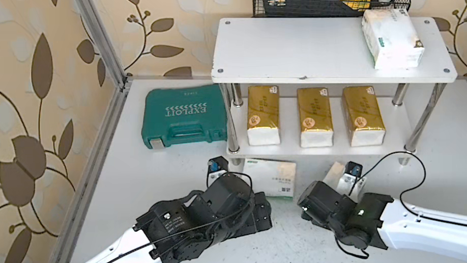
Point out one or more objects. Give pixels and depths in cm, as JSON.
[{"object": "gold tissue pack", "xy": [366, 125], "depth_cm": 93.3}, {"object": "green plastic tool case", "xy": [186, 114], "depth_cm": 107.0}, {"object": "white two-tier shelf", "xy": [292, 54], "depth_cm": 79.6}]
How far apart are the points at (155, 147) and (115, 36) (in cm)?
37.8
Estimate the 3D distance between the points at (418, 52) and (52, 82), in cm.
84.6
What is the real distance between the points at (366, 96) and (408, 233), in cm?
51.6
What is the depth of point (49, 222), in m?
0.89
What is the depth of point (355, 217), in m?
0.61
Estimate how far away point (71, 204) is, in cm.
101.0
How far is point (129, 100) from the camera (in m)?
1.19
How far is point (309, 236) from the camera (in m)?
0.90
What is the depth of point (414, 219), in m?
0.55
